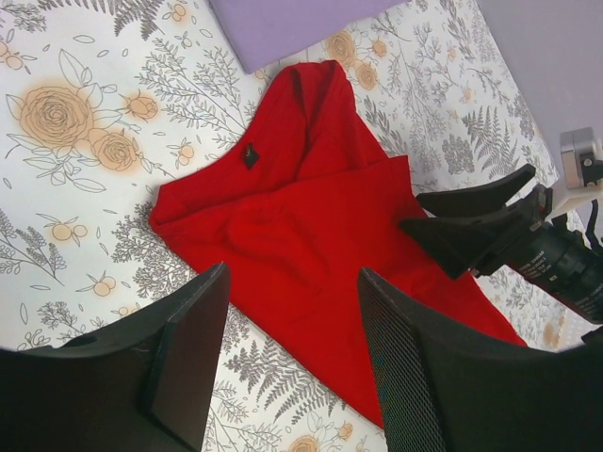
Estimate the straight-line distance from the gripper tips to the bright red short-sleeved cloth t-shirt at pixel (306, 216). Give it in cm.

19.4 centimetres

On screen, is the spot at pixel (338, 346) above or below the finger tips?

Below

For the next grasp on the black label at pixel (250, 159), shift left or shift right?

Left

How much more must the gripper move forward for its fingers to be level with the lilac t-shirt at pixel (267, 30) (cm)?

24.5 centimetres

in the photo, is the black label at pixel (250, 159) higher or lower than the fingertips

Higher

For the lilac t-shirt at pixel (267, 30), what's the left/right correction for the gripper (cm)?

Left 2.3 centimetres

